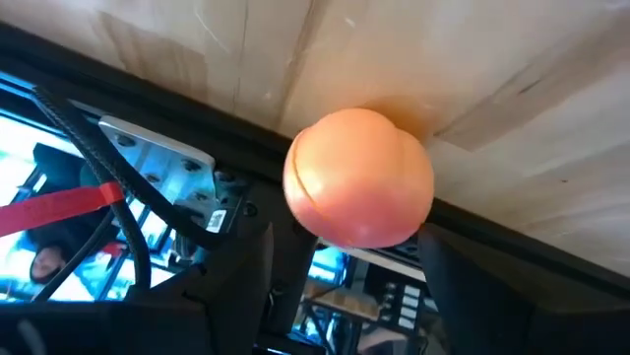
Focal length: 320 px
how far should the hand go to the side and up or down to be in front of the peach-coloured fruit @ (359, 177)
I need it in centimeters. right 0.2 / up 2.4
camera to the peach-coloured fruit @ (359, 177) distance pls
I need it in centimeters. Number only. 9.5
